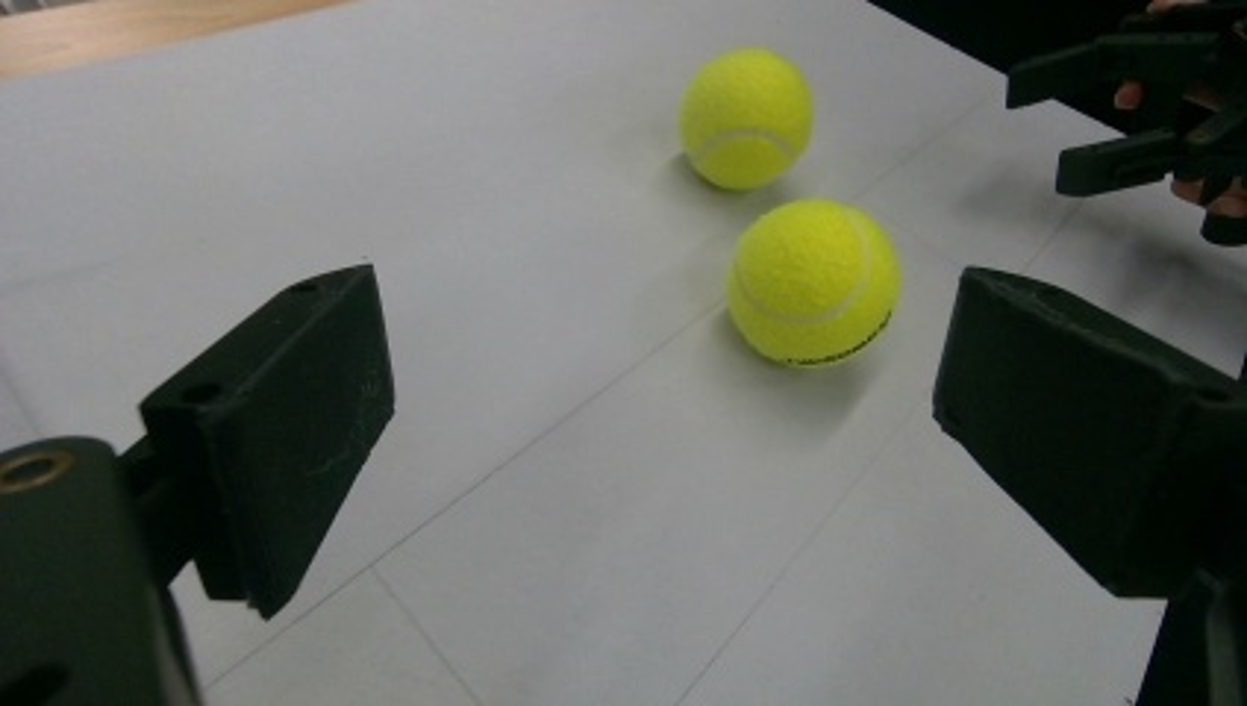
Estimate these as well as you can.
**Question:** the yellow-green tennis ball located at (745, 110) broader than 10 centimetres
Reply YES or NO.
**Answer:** NO.

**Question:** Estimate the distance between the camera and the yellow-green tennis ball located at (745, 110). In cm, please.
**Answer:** Around 29.2 centimetres.

